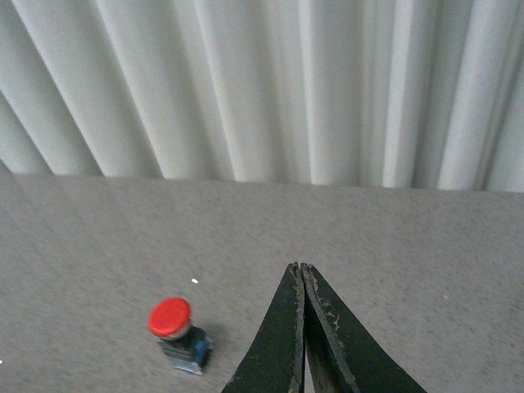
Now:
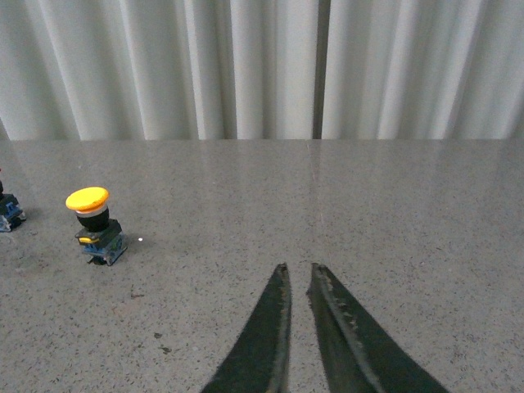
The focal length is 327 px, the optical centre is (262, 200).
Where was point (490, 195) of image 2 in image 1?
out of view
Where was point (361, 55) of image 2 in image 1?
out of view
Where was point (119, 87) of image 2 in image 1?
[284, 116]
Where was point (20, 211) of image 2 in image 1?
[208, 344]
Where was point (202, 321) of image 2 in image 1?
out of view
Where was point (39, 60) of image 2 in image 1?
[195, 91]
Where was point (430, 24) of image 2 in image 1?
out of view
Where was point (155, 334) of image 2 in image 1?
out of view
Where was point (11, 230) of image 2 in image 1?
[200, 372]
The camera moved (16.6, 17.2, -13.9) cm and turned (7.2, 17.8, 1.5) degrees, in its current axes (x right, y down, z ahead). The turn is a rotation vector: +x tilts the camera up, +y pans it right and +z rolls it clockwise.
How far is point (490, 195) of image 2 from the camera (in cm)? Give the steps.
Match in image 1: out of view, so can't triangulate
Depth by eye ~ 46.4 cm
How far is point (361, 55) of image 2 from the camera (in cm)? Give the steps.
Match in image 1: out of view, so can't triangulate
Depth by eye ~ 62.7 cm
